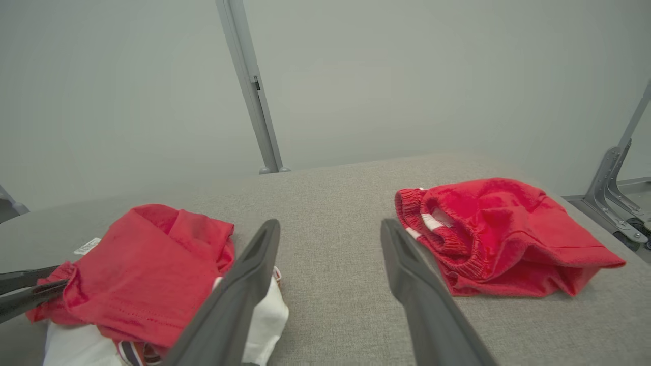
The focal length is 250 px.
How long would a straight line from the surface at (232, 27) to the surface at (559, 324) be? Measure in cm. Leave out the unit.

77.3

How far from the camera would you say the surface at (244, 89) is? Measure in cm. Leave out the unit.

67.6

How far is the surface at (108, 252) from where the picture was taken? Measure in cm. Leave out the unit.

21.1

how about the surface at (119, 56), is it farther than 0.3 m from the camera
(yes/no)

Yes.

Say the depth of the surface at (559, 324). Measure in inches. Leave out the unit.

7.3

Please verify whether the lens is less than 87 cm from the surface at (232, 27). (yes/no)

Yes.

